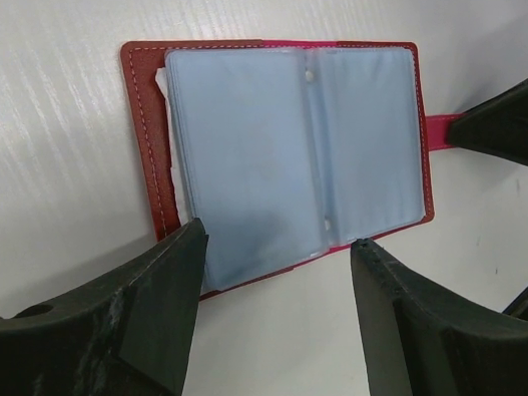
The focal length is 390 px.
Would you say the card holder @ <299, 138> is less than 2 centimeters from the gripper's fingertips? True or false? False
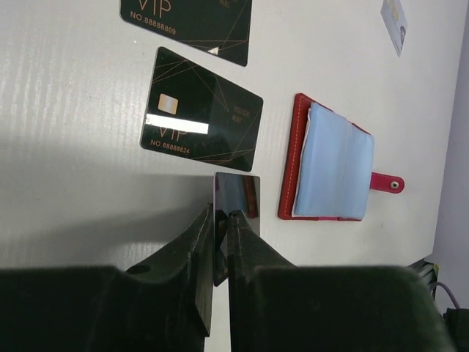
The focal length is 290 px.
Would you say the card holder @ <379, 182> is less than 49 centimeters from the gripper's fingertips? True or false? True
